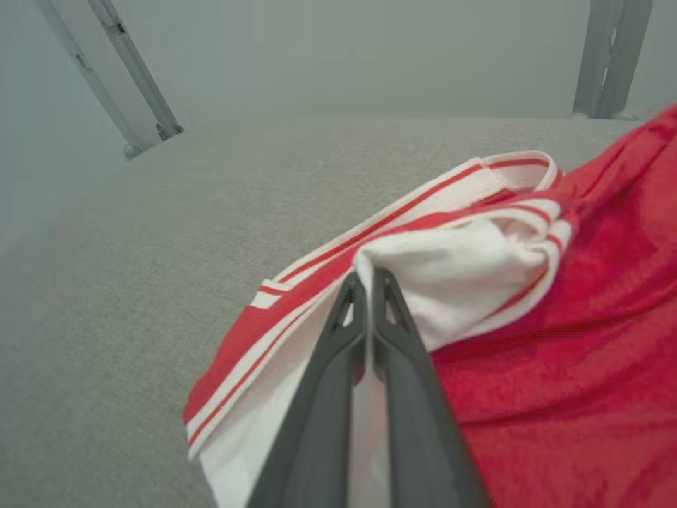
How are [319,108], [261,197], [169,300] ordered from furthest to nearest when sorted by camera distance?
[319,108] > [261,197] > [169,300]

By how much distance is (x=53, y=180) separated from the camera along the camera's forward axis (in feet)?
2.582

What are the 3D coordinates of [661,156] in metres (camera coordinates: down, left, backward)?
(-0.037, -0.121, -0.121)

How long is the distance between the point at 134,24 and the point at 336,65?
526mm

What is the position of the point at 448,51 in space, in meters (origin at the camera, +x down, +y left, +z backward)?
(-0.331, -0.179, -0.553)

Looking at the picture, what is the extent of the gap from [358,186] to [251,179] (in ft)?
0.361

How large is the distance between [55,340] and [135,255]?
78 mm

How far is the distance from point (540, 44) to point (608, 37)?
0.088 meters

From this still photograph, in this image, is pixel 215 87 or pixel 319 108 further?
pixel 215 87

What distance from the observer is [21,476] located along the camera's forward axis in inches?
6.96

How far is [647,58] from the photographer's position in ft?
1.461

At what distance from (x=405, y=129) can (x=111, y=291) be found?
0.924 ft

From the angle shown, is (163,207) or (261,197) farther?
(163,207)

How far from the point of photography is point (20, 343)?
0.806ft

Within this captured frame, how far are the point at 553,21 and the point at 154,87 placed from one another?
3.024 feet

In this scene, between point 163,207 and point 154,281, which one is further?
point 163,207

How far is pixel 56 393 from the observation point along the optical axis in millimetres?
205

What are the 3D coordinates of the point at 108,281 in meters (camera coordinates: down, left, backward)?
(0.020, 0.172, -0.264)

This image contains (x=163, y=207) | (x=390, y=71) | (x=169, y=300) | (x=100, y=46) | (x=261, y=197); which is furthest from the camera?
(x=100, y=46)

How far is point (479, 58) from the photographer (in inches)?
21.25

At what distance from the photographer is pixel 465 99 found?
59.2cm

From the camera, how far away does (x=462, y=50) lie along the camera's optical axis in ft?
1.778

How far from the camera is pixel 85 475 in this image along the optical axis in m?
0.165
